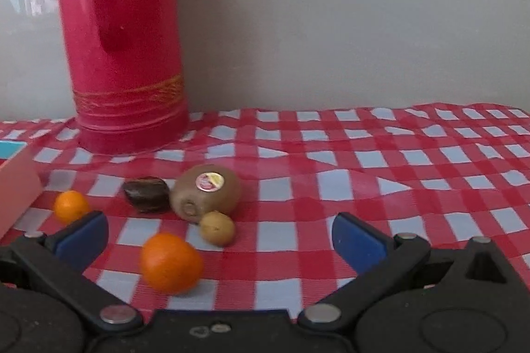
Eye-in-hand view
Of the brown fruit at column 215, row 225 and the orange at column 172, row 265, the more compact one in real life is the brown fruit.
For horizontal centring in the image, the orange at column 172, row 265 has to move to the right.
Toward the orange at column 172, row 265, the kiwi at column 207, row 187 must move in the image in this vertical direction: down.
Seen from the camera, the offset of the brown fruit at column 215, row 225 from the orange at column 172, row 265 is 0.026 m right, 0.014 m up and 0.045 m forward.
